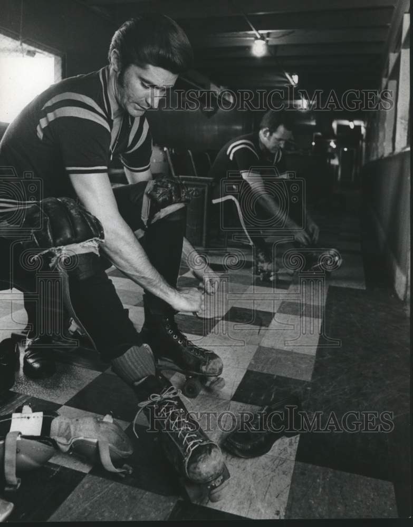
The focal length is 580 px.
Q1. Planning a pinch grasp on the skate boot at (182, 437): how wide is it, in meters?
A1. 0.10 m

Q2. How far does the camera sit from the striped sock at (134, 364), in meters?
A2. 1.37 m

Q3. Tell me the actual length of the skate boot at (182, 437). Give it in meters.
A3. 0.32 m

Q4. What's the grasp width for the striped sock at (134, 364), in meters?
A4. 0.10 m

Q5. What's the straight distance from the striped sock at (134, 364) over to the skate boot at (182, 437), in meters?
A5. 0.20 m

